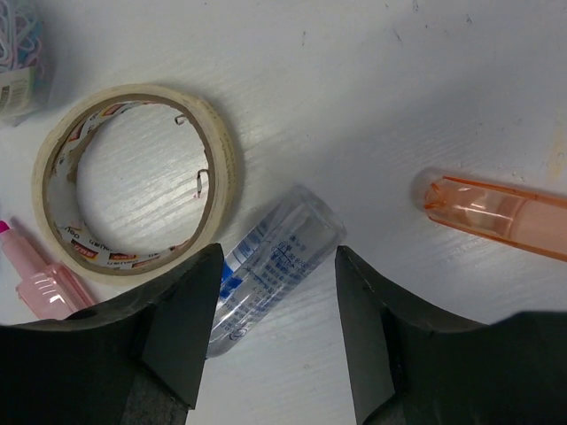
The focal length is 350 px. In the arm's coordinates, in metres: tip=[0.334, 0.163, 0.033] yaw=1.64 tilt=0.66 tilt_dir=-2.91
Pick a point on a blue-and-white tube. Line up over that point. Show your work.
Blue-and-white tube: at (292, 239)
Spot straight below the gripper: (279, 252)
Error right in the picture ≈ 0.005 m
Error up in the picture ≈ 0.006 m
Picture right, in the arm's axes = (cos(yaw), sin(yaw)) = (cos(1.64), sin(1.64)) = (-0.069, 0.998)
Picture up, in the arm's axes = (-sin(yaw), cos(yaw)) = (-0.998, -0.069)
Move = error right × picture right + error up × picture up = 0.005 × (-0.069, 0.998) + 0.006 × (-0.998, -0.069) = (-0.006, 0.005) m
Goal = tip + move = (0.334, 0.163) + (-0.006, 0.005) = (0.328, 0.168) m
Distance to move = √((-0.006)² + 0.005²) = 0.008 m
Lined up already (within 0.02 m)? 0.008 < 0.02, so yes
